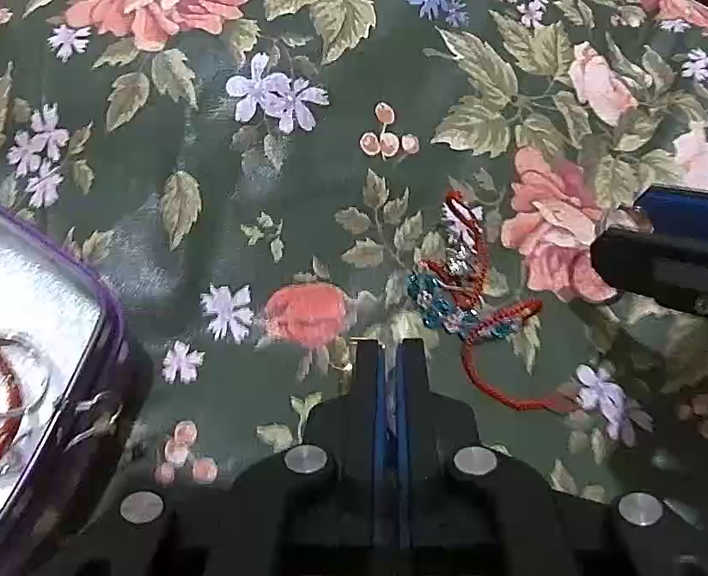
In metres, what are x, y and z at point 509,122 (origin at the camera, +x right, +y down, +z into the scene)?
(0.051, -0.054, 0.162)

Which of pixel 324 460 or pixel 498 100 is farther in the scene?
pixel 498 100

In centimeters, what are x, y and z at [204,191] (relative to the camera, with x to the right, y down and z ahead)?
(-3.9, -2.4, 13.2)

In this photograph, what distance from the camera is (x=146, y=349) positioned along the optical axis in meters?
0.12

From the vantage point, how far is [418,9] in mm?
158

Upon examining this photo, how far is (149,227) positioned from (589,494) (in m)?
0.14

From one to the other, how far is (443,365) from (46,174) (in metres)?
0.12

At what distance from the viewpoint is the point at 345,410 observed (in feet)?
0.30

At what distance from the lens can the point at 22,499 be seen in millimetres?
80

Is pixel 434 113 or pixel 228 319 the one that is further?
pixel 434 113

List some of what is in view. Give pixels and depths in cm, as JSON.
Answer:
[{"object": "purple heart-shaped box", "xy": [95, 418], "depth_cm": 9.8}, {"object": "floral cloth", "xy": [306, 14], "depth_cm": 14.6}]

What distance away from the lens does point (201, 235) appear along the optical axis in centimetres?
13.1

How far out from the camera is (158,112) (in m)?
0.13

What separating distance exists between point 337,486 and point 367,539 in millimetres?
12

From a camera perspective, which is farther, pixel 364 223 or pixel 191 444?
pixel 364 223

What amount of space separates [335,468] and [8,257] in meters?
0.08

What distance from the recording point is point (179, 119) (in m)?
0.13

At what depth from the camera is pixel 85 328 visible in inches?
3.63
